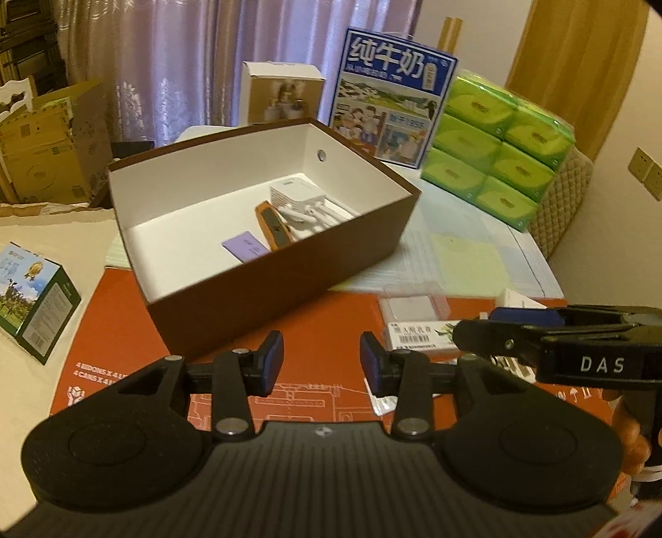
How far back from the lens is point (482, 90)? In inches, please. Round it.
18 in from the camera.
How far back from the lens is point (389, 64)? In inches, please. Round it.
20 in from the camera.
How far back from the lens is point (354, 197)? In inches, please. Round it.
19 in from the camera.
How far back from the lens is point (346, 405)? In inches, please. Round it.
12 in from the camera.
